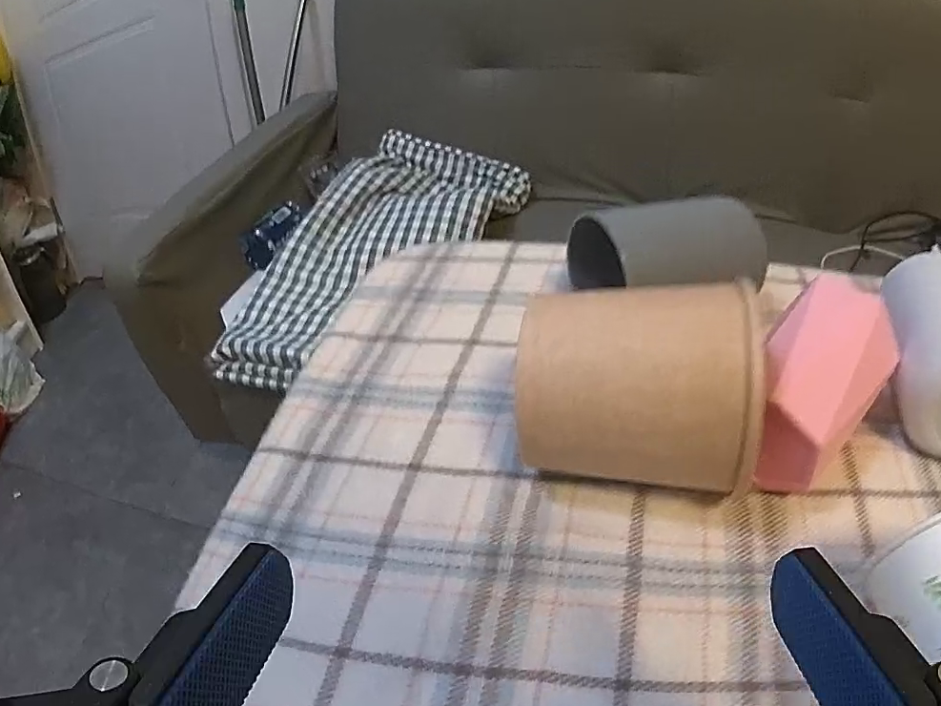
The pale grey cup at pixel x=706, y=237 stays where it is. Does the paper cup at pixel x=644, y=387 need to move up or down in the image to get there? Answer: Up.
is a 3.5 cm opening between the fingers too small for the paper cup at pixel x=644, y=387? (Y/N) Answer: Y.
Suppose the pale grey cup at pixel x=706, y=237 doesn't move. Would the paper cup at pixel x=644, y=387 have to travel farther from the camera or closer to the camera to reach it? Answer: Farther.
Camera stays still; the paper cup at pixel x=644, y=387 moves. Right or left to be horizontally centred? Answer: Left.
